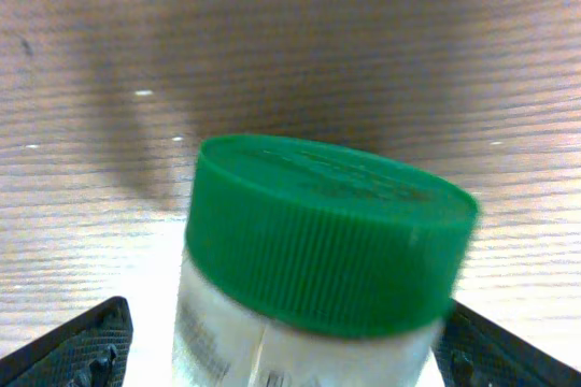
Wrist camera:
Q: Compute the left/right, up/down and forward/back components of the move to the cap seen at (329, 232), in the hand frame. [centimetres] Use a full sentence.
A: Your fingertips get to the cap seen at (329, 232) if you move the hand 1.1 cm right, 3.7 cm up and 1.5 cm back.
